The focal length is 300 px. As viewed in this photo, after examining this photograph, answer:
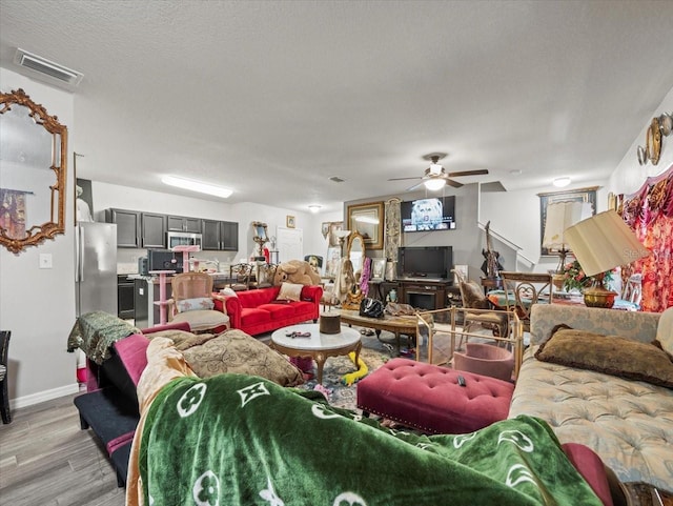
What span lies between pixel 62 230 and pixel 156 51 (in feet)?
5.41

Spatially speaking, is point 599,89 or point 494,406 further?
point 599,89

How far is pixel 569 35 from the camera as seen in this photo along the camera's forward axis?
1.76m

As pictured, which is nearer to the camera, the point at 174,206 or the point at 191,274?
the point at 191,274

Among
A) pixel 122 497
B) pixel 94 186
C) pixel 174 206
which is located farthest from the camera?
pixel 174 206

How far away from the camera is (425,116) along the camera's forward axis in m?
2.80

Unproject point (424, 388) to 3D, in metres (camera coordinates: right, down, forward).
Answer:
(0.52, 0.80, 1.74)

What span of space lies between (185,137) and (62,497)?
3.17 meters

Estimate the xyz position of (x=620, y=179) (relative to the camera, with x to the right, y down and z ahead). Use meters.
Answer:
(3.82, -0.99, 3.98)

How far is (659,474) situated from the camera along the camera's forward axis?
1006mm

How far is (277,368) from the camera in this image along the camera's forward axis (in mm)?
1791

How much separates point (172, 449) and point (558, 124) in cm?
384

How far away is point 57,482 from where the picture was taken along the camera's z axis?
60.8 inches

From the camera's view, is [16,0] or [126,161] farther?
[126,161]

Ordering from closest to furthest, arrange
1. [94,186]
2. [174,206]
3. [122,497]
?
[122,497] → [94,186] → [174,206]

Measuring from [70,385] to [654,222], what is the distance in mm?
5130

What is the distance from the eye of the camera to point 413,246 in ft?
20.5

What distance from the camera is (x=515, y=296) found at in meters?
3.41

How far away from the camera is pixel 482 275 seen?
5500 millimetres

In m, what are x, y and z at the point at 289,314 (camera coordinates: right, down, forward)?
(-0.72, 0.94, 4.55)

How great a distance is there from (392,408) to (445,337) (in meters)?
2.93

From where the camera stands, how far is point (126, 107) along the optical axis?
2715mm

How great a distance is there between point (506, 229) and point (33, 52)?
6982 millimetres
